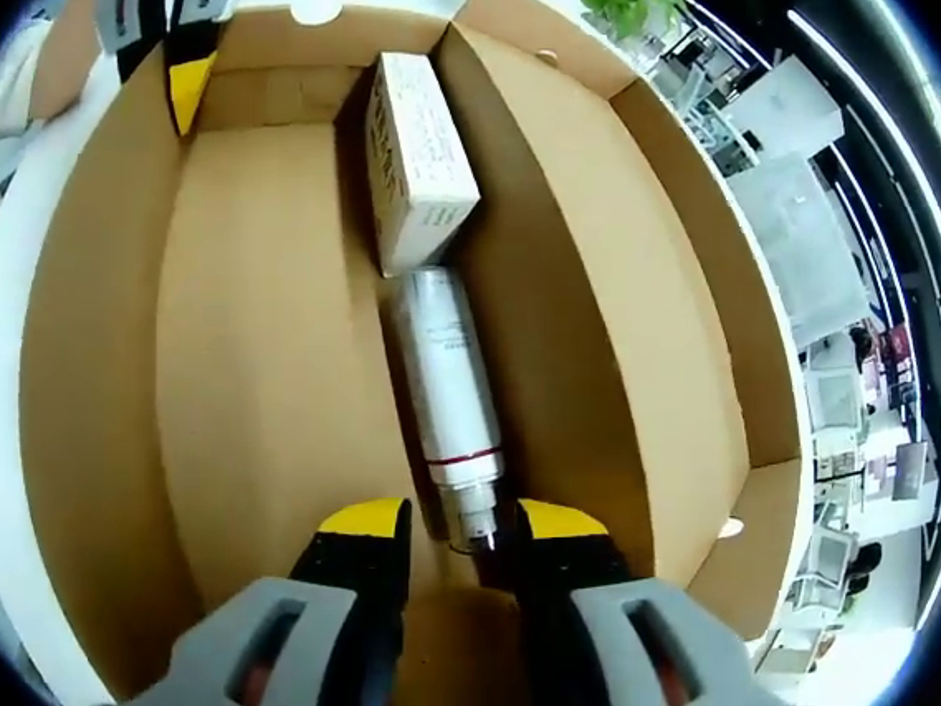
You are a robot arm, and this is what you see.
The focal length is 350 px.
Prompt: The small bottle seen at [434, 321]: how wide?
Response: about 0.029 meters

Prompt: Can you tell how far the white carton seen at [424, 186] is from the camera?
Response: about 0.114 meters

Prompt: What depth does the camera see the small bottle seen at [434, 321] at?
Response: about 0.139 meters

